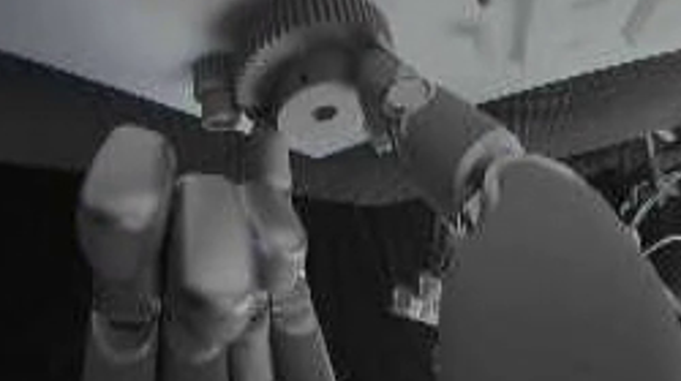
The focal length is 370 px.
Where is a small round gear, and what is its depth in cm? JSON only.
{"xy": [298, 23], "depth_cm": 10.6}
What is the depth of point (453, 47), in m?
0.162
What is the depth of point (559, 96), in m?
0.260
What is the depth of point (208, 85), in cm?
12.9
